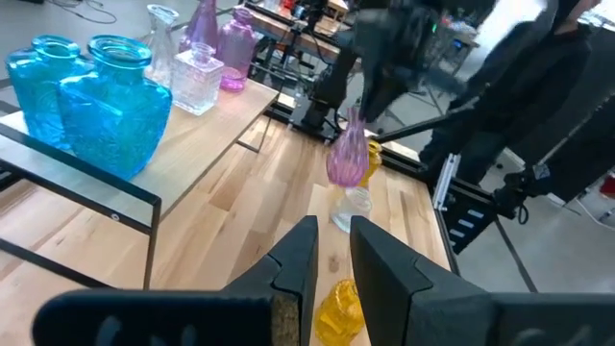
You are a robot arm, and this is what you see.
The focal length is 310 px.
(1) To make space for a caption beside the ribbed pink vase located at (349, 157), away from the big teal vase located at (113, 104), should the image be padded on the right or left edge?
(A) right
(B) left
Solution: (A)
(2) Is it accurate to tell a viewer of this photo that the ribbed pink vase located at (349, 157) sits on the right side of the big teal vase located at (113, 104)?
(A) no
(B) yes
Solution: (B)
(3) If a cord tied at the lens exactly reached the big teal vase located at (113, 104), would it be too short for the ribbed pink vase located at (349, 157)?
(A) no
(B) yes
Solution: (B)
(4) Towing the tall pink vase located at (237, 35) and the big teal vase located at (113, 104) away from the lens together, is the big teal vase located at (113, 104) the trailing one?
(A) no
(B) yes
Solution: (B)
(5) When a scanner sweeps this picture from top to bottom, does it reach the ribbed pink vase located at (349, 157) earlier than the tall pink vase located at (237, 35)?
(A) no
(B) yes
Solution: (A)
(6) If you cropped rows off the top of the photo one at a time, which of the big teal vase located at (113, 104) or the tall pink vase located at (237, 35) would disappear first?
(A) the big teal vase
(B) the tall pink vase
Solution: (B)
